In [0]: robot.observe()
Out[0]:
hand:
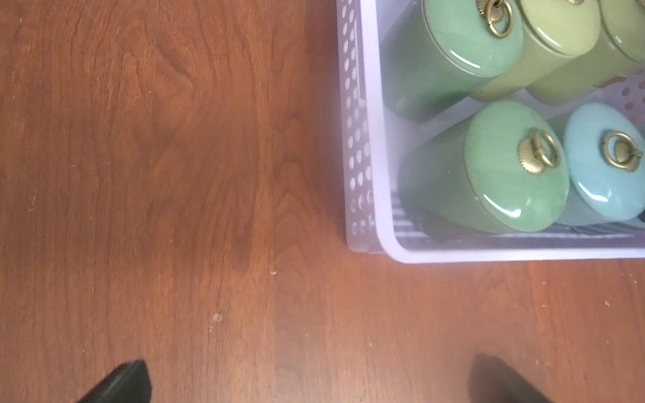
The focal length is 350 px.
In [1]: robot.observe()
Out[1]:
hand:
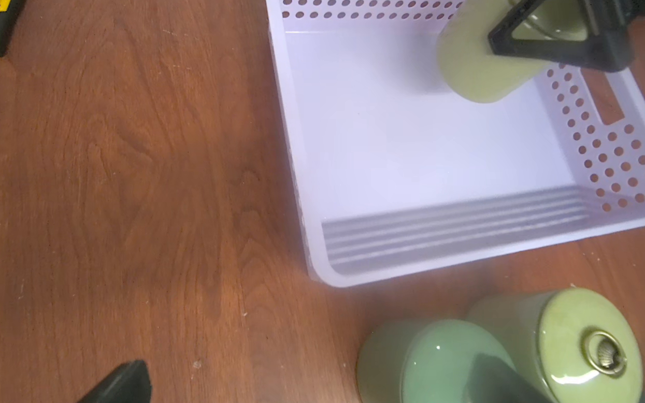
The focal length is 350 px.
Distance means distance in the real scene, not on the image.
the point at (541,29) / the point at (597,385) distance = 0.21 metres
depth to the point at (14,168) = 0.26 metres
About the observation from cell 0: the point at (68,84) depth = 0.23 metres
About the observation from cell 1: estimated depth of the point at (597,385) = 0.23 metres
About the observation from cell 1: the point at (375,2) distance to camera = 0.35 metres
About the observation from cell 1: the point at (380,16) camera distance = 0.36 metres
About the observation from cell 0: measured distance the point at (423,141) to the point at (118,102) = 0.24 metres
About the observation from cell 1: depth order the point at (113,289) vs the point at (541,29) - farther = the point at (113,289)
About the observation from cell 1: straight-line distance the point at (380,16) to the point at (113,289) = 0.35 metres
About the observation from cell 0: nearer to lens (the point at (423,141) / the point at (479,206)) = the point at (479,206)
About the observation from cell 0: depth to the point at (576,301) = 0.33 metres
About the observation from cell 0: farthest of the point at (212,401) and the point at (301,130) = the point at (301,130)
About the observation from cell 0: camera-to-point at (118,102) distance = 0.23 metres
